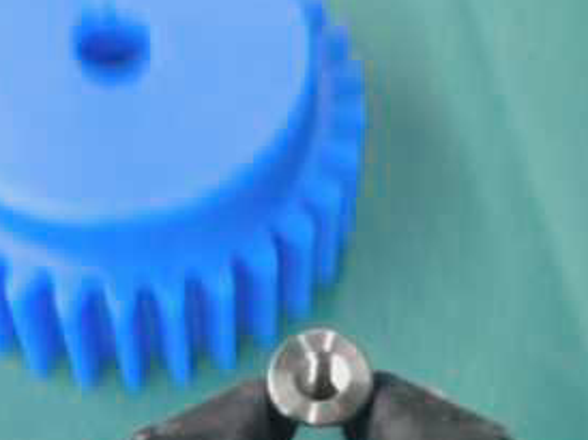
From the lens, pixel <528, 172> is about 24.9 cm away.
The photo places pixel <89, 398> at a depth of 22.3 cm.
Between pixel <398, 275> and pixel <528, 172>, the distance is 3.2 cm.
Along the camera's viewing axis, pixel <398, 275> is 23.7 cm out.
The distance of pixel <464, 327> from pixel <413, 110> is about 4.5 cm.
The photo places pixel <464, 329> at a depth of 23.1 cm.
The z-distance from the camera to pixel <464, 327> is 23.2 cm.
